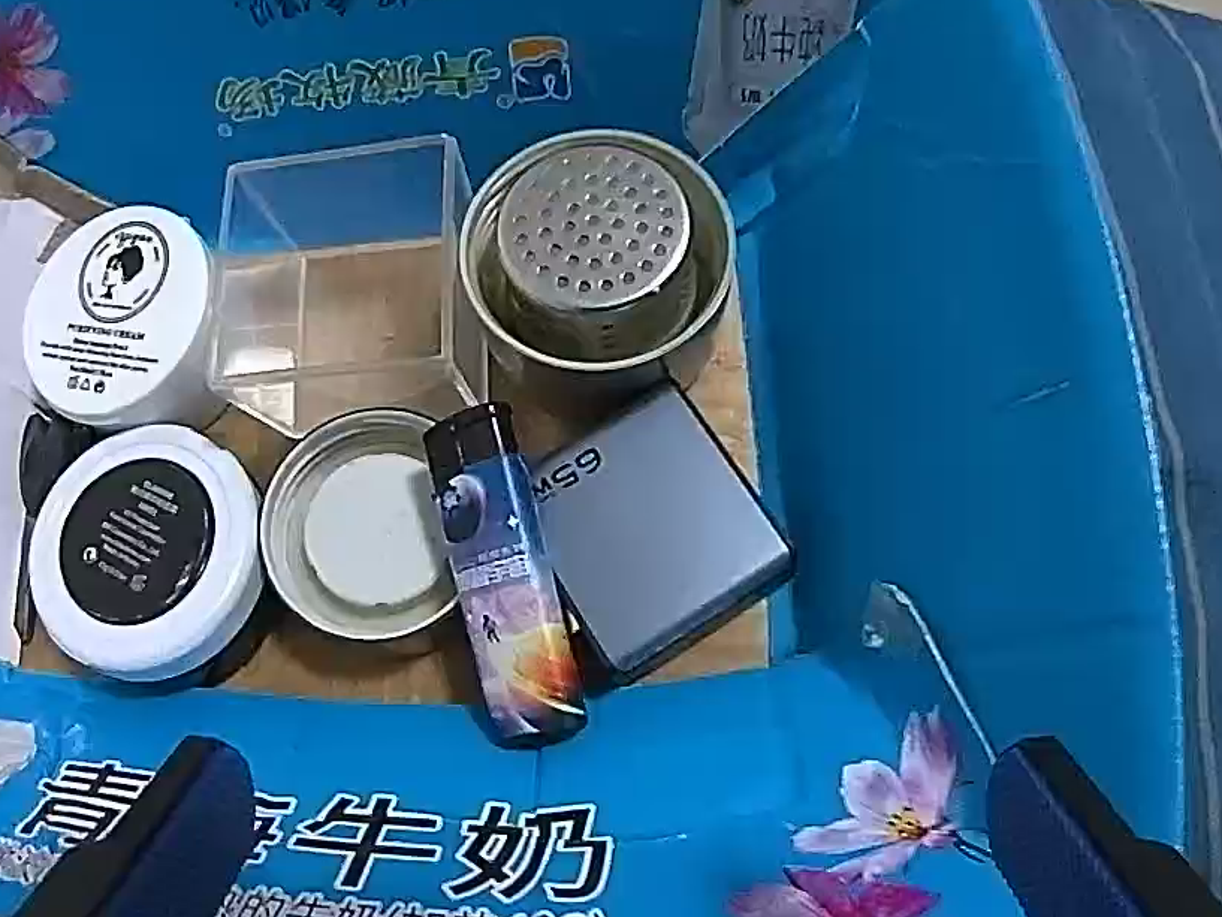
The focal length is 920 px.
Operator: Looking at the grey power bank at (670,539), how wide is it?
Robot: About 5.1 centimetres
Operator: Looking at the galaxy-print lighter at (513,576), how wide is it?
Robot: About 2.4 centimetres
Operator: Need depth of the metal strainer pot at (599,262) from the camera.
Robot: About 21.5 centimetres
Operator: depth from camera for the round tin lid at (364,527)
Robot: About 23.9 centimetres
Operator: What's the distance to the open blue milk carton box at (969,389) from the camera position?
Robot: About 19.0 centimetres
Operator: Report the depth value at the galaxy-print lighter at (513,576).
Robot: About 21.4 centimetres
